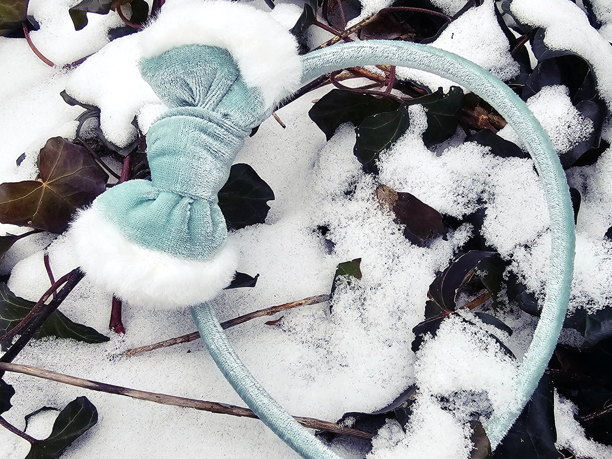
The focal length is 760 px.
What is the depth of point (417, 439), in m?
0.27
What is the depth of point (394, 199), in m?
0.32
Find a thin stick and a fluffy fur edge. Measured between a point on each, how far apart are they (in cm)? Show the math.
Thin stick: pixel (231, 322), depth ~ 30.0 cm
Fluffy fur edge: pixel (146, 266), depth ~ 23.1 cm
Offset across the image ~ 3.0 cm
Depth offset = 30.0 - 23.1 = 6.9 cm
Total distance = sqrt(offset across the image**2 + depth offset**2) = sqrt(3.0**2 + 6.9**2) = 7.5 cm
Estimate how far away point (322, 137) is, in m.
0.33
